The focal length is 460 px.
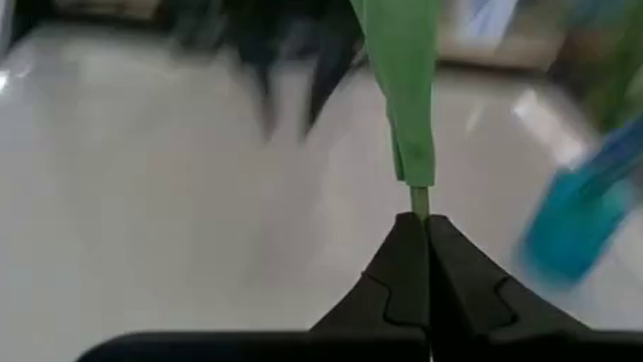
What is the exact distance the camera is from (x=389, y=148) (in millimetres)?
493

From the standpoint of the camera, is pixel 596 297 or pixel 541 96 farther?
pixel 541 96

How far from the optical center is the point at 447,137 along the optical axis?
0.53 meters

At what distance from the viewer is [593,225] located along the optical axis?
0.34m

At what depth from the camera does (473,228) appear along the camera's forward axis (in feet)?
1.33

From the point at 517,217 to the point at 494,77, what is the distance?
1.106ft

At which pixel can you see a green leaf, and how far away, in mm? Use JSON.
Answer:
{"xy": [410, 43], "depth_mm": 103}

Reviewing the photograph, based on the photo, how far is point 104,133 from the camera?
1.493 feet

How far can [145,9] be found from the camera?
0.66m

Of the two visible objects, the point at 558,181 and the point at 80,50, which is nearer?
the point at 558,181

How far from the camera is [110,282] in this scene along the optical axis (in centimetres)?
32.8

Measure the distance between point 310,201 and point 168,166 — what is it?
0.13 m

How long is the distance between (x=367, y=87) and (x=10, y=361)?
0.46 metres

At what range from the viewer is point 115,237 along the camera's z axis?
35.9 centimetres

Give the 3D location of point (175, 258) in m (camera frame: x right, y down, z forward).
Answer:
(-0.103, 0.056, 0.349)

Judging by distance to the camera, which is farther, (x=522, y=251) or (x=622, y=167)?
(x=522, y=251)

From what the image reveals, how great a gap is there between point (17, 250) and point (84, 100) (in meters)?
0.20

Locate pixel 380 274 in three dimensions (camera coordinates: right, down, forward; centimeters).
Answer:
(1.0, 1.5, 7.4)
